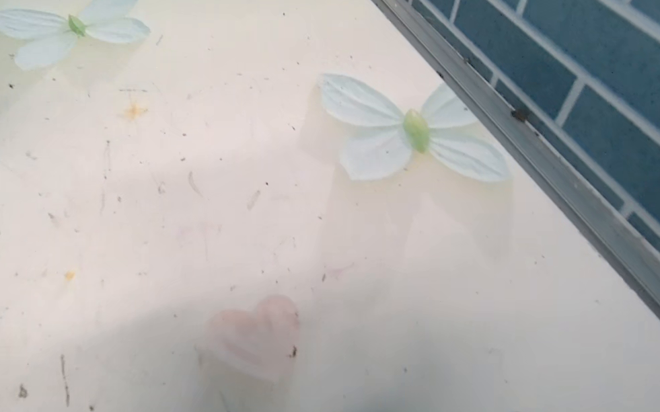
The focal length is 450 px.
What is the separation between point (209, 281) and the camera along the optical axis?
0.192 metres

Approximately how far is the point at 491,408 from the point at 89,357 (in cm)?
15.0

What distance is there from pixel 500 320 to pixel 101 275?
0.550 ft

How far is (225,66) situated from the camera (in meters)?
0.282

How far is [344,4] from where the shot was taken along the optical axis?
0.336m

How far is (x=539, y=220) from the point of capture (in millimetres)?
233

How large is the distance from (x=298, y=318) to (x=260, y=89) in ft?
0.458

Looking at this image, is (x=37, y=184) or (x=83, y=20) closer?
(x=37, y=184)

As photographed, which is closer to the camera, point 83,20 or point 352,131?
point 352,131

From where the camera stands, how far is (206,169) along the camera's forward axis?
0.228m

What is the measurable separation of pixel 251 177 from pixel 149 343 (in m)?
0.090

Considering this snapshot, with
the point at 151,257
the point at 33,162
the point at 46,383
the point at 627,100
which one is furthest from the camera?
the point at 627,100

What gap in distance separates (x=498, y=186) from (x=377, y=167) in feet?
0.195

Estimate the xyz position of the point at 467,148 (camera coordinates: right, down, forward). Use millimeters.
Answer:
(72, -29, 257)

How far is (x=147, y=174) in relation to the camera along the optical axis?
0.728 feet

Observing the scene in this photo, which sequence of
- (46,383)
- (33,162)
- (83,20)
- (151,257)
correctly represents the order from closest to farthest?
1. (46,383)
2. (151,257)
3. (33,162)
4. (83,20)

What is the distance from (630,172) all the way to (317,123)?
0.594 feet

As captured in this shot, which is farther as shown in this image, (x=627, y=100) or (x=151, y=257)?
(x=627, y=100)

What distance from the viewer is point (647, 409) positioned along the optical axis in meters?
0.184

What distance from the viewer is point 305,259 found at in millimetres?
204

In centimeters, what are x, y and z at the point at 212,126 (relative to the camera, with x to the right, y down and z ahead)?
(-6.7, -4.2, 24.8)

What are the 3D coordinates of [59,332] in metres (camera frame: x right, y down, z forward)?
(-0.109, 0.048, 0.171)

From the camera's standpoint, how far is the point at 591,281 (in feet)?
0.704
